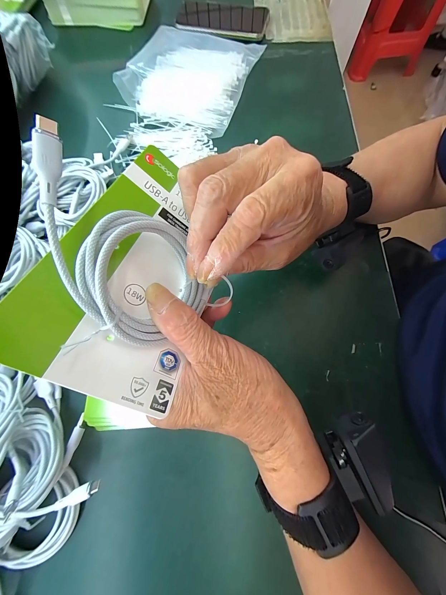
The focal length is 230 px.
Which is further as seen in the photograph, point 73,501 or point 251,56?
point 251,56

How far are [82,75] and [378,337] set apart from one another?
626mm

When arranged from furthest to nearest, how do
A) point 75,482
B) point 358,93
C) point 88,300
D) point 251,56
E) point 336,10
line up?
point 358,93 > point 336,10 > point 251,56 > point 75,482 > point 88,300

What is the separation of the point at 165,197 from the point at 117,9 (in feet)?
1.575

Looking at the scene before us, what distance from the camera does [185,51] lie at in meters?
0.388

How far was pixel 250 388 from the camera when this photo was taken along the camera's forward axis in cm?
14.7

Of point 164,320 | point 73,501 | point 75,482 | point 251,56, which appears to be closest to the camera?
point 164,320

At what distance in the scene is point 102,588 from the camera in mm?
338

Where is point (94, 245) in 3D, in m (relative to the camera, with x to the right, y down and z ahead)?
(-0.070, -0.029, 0.128)

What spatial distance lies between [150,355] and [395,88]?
200.1cm

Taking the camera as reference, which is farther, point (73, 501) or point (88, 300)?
point (73, 501)

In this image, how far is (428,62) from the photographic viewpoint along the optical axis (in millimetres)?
1275

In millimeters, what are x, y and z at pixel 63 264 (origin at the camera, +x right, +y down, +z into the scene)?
(-78, -16, 114)

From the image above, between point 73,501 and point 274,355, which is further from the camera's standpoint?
point 274,355

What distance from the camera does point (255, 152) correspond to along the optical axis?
0.471 ft

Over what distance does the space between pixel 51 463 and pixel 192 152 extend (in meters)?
0.397

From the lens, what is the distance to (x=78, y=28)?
0.428 metres

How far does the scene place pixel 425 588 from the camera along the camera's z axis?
209 mm

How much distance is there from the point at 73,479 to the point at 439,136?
525 mm

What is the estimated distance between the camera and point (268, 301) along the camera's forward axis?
289 mm

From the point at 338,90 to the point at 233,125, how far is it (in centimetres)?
18.4

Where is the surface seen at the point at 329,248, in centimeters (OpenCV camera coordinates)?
(11.3, -5.2, 24.8)

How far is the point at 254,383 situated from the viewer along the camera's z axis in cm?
14.9
